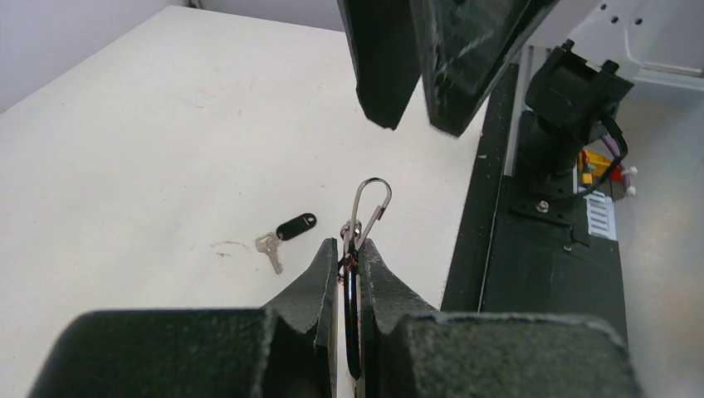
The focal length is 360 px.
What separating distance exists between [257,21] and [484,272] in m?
0.650

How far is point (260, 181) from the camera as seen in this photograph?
1.486 ft

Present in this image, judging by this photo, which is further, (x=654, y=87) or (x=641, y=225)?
(x=654, y=87)

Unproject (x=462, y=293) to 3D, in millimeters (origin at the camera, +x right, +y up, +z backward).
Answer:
(107, -92, -365)

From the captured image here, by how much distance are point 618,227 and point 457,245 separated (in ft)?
0.612

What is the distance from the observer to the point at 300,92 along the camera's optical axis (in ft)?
1.866

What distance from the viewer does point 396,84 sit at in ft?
0.528

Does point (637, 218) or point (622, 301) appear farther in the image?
point (637, 218)

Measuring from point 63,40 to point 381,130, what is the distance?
57.0cm

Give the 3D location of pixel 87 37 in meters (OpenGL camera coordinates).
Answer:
(-0.482, 0.297, -0.638)

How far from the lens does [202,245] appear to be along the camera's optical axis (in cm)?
39.5

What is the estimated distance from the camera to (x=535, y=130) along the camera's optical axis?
1.399ft

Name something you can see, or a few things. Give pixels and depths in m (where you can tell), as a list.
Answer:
- loose silver key (268,245): 0.393 m
- keyring (370,205)

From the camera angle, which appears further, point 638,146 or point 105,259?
point 638,146

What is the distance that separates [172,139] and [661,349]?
1.995ft

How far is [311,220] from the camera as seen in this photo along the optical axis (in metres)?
0.413

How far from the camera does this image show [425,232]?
0.401 meters

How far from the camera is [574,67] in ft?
1.142
